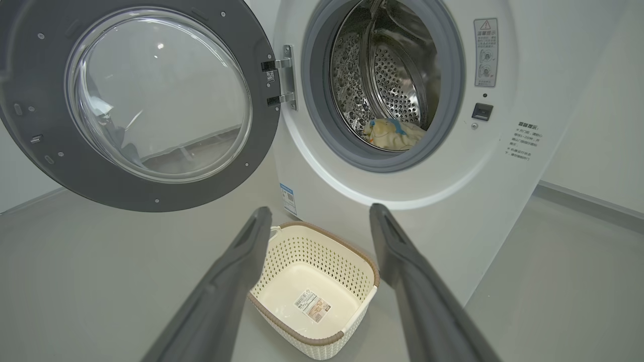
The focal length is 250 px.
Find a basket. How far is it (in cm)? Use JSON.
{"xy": [314, 290], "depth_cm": 63.8}
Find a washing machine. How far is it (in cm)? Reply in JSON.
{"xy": [405, 96], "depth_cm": 75.9}
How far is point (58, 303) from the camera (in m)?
0.636
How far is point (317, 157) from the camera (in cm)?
63.6
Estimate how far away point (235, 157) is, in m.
0.532
